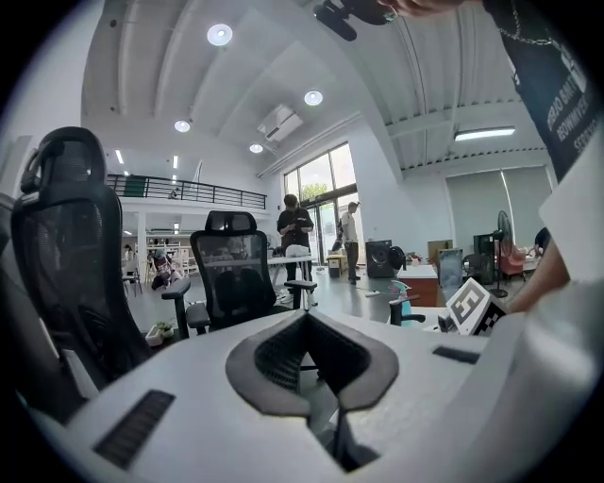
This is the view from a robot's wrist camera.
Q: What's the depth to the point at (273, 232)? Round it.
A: 6.5 metres
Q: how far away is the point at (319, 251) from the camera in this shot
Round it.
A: 5.4 metres
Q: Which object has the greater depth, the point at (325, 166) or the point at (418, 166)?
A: the point at (325, 166)
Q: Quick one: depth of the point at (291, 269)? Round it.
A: 2.0 metres
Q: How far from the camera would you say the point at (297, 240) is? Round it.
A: 2.1 metres
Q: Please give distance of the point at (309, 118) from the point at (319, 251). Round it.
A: 4.9 metres
